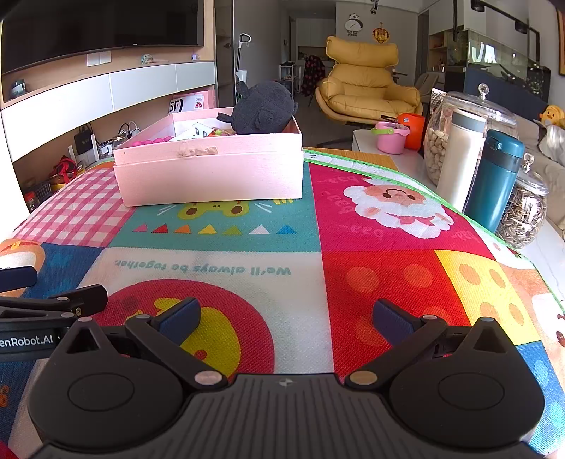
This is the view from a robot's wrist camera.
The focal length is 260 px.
How far back from the lens is the teal flask @ [494, 180]?

27.9 centimetres.

Work out how far the spot at pixel [457, 64] is from the camera's viewpoint.

145.6 centimetres.

closer one? the spot at pixel [221, 364] / the white bottle @ [459, 159]

The spot at pixel [221, 364].

Check whether the distance from the camera to the spot at pixel [452, 182] is below 30 centimetres. Answer yes or no.

No.

The spot at pixel [309, 83]: less than 500 centimetres from camera? Answer yes or no.

Yes.

distance camera the spot at pixel [430, 111]

69.8 centimetres.

